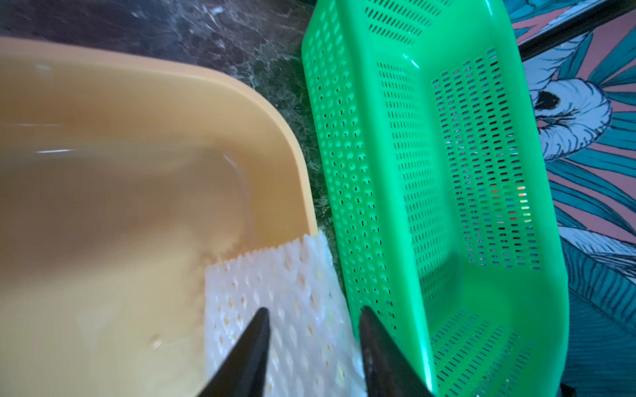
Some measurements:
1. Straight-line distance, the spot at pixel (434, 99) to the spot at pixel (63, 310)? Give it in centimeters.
They're about 39.2 centimeters apart.
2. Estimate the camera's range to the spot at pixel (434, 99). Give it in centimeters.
Estimated at 30.6 centimeters.
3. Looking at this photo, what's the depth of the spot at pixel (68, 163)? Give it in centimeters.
That's 11.6 centimeters.
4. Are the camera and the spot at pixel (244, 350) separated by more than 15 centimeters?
nope
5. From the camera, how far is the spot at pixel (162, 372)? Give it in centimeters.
Estimated at 12.8 centimeters.
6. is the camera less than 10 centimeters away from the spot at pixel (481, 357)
nope
